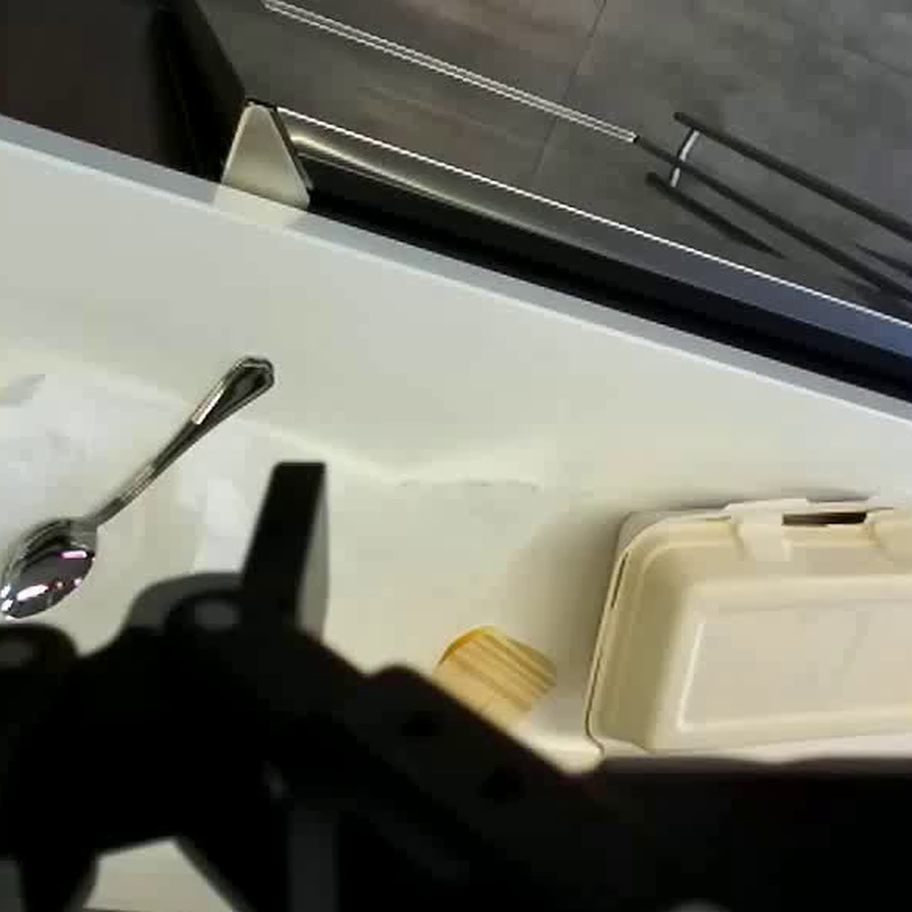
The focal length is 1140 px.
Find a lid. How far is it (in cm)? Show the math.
Pixel: (777, 638)
Opposite edges: (756, 504), (781, 741)
Size in pixels = sqrt((781 - 756)^2 + (741 - 504)^2) = 238 px
Real size: about 13.3 cm
Depth = focal length * real size / size in pixels = 1140 * 13.3 / 238 = 63.7 cm
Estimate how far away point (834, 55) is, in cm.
160.3
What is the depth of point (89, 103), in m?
1.327
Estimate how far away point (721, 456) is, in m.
0.619
